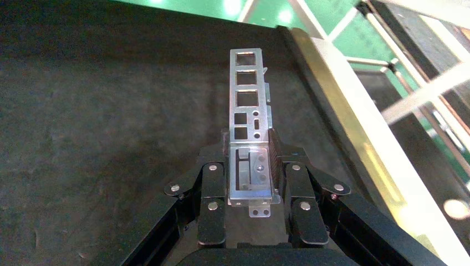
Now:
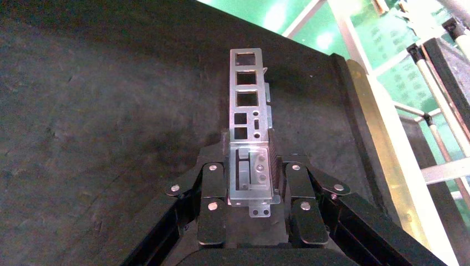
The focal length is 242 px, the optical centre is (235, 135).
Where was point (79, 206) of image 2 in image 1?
[87, 187]
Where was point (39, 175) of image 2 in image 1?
[50, 170]
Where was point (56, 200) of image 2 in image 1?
[68, 186]
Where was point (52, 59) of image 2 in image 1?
[33, 80]
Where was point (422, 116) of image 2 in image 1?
[386, 66]
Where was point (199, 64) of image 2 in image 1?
[157, 60]
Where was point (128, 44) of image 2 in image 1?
[92, 55]
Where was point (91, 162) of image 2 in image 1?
[87, 153]
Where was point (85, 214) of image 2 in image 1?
[94, 192]
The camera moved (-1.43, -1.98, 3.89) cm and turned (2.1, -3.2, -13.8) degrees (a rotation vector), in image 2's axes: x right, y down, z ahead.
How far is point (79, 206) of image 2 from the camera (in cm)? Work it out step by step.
In image 1: (87, 187)
Lens distortion: small
With the camera's turn undone = (87, 187) rotated by (-2.1, 3.2, 13.8) degrees = (95, 160)
Shift in y = 160 - 206 = -46 px
Pixels from centre = 160 - 135 = 25 px
Depth = (focal length * move down - pixels from centre * move ahead) / shift = (242 * (-1.98) - 25 * 3.89) / (-46) = (-479.16 - 97.25) / (-46) = -576.41 / (-46) = 12.5 cm
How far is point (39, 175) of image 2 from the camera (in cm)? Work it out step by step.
In image 1: (50, 170)
Lens distortion: small
With the camera's turn undone = (50, 170) rotated by (-2.1, 3.2, 13.8) degrees = (66, 135)
Shift in y = 135 - 175 = -40 px
Pixels from centre = 135 - 135 = 0 px
Depth = (focal length * move down - pixels from centre * move ahead) / shift = (242 * (-1.98) - 0 * 3.89) / (-40) = (-479.16 - 0) / (-40) = -479.16 / (-40) = 12.0 cm
